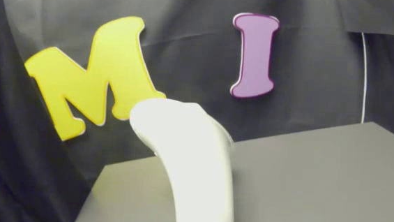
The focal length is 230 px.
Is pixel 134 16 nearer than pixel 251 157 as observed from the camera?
No

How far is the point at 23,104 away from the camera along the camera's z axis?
189mm

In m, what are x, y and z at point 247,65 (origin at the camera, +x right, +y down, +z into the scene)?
(0.143, -0.158, 0.645)

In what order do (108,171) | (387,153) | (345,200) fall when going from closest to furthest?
(345,200) < (387,153) < (108,171)

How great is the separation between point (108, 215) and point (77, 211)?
0.054 m

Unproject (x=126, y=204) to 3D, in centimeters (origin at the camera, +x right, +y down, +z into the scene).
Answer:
(-8.5, 11.9, 23.1)

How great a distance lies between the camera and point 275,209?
18.3 cm

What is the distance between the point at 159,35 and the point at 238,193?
19.47 inches

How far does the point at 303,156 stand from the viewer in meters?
0.272

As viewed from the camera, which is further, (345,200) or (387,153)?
(387,153)

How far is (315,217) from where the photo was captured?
159 mm

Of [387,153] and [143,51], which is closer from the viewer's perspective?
[387,153]

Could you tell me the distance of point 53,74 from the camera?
504 mm

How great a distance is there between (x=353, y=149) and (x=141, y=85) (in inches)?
19.74

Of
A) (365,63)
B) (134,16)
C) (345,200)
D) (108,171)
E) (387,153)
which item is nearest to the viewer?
(345,200)

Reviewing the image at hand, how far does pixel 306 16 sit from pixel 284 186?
636mm

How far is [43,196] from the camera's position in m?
0.190

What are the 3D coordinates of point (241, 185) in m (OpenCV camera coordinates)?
(0.050, 0.093, 0.233)

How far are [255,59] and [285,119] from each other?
10.04 inches

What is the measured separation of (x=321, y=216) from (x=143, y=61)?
21.27 inches

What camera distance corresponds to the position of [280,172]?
0.246 m

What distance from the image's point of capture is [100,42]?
515 millimetres

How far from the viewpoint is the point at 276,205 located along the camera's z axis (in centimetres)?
18.9
